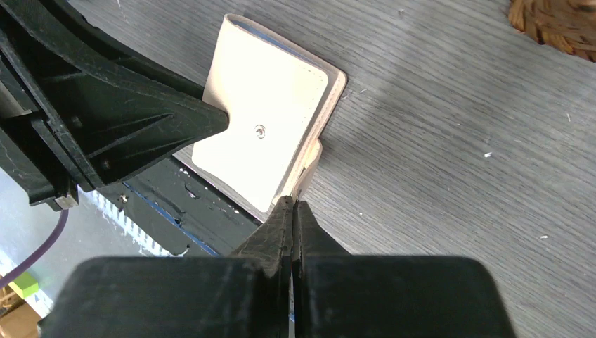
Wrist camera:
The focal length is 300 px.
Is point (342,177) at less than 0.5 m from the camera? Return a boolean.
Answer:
True
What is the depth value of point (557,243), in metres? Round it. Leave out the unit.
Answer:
0.15
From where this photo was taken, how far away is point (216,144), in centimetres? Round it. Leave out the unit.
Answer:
21
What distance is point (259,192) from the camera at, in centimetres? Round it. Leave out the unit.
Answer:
20
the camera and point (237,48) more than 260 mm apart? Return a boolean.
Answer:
False
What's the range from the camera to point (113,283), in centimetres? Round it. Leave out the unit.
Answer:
3
